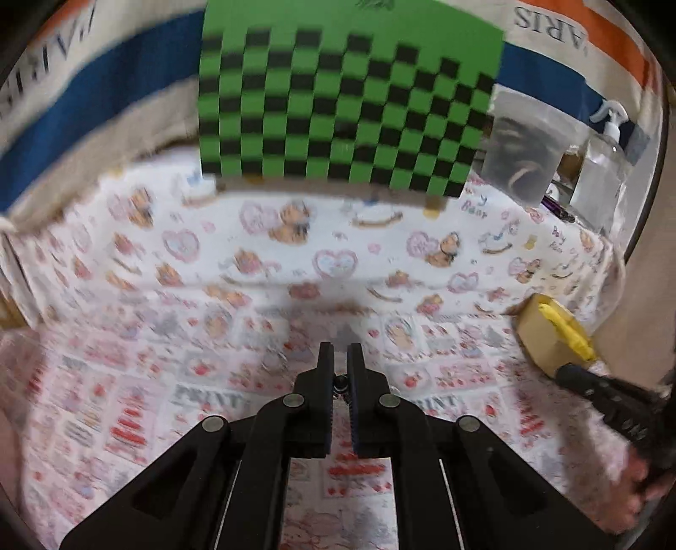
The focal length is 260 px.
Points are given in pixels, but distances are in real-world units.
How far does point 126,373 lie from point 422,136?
28.7cm

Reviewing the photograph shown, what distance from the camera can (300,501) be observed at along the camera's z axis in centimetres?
11.9

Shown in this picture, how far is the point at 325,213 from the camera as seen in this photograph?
0.599 ft

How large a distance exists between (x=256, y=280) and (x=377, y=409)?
0.171 m

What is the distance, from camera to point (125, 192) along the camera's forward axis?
0.496 ft

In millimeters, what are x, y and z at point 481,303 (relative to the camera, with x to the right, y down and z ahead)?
(165, 23, 263)

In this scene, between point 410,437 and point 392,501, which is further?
point 392,501

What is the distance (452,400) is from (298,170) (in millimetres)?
211

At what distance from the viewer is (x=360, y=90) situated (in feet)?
0.360

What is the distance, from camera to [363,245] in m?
0.202

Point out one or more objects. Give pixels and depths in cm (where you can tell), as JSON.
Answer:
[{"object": "small dark beaded trinket", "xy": [340, 383]}, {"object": "printed cloth", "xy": [296, 271], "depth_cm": 21.5}]

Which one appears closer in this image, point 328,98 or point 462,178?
point 328,98

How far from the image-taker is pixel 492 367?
0.221m

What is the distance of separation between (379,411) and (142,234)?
224 millimetres

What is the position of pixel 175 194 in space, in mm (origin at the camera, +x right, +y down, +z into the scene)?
(-121, -66, 160)

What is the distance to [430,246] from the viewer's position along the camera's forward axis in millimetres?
207

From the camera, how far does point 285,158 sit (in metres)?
0.136

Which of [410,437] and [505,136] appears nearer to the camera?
[410,437]
